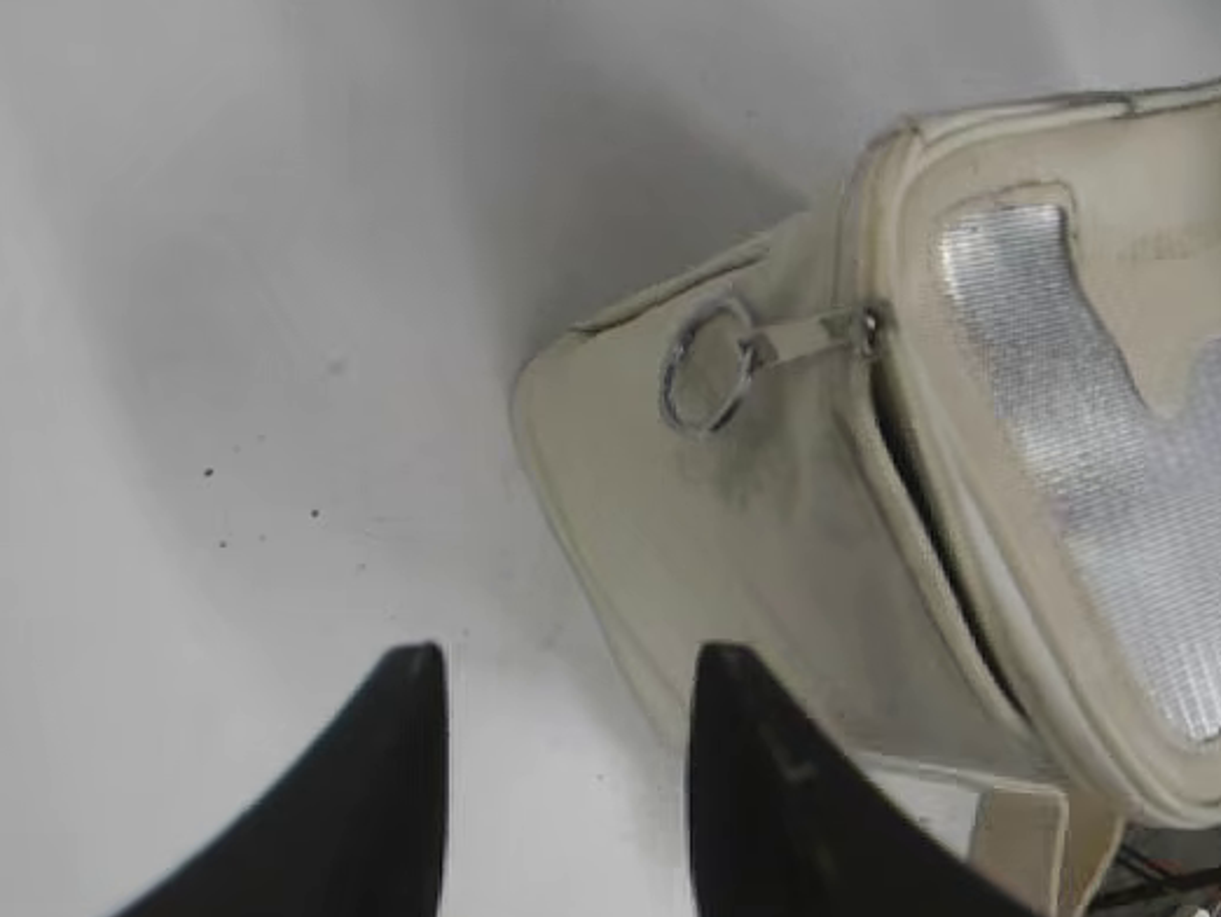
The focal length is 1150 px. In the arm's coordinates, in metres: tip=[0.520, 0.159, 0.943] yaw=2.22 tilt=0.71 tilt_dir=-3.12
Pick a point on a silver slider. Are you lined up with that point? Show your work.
Silver slider: pixel (871, 326)
Spot straight below the gripper: (225, 674)
Gap right in the image ≈ 0.079 m
Gap up in the image ≈ 0.062 m
Image right, in the arm's axes = (cos(yaw), sin(yaw)) = (cos(2.22), sin(2.22)) = (-0.605, 0.797)
Image up, in the arm's axes = (-sin(yaw), cos(yaw)) = (-0.797, -0.605)
Move = gap right · image right + gap up · image up = 0.079 · (-0.605, 0.797) + 0.062 · (-0.797, -0.605) = (-0.097, 0.025) m
Target = tip + move = (0.520, 0.159) + (-0.097, 0.025) = (0.423, 0.184) m
Length of the move = √((-0.097)² + 0.025²) = 0.100 m
Lined up (within 0.02 m)? 0.100 ≥ 0.02, so no
